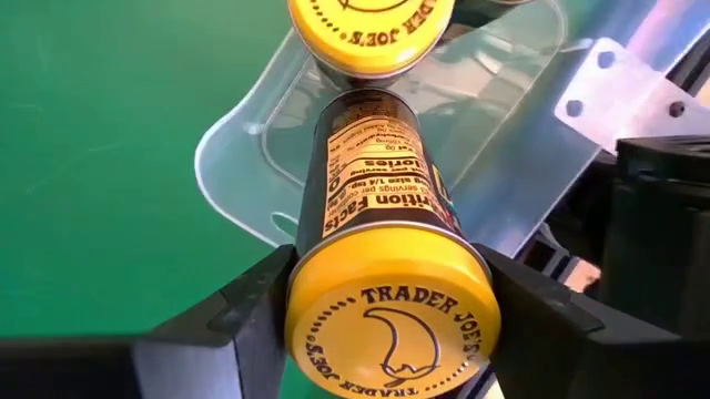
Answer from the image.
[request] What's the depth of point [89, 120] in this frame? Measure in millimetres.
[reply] 209
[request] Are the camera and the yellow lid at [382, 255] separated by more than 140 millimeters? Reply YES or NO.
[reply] NO
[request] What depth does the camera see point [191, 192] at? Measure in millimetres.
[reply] 223
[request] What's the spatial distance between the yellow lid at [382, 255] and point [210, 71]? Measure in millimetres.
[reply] 184
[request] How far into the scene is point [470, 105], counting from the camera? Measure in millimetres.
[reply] 218
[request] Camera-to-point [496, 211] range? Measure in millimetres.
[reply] 226
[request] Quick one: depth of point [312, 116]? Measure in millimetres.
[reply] 215
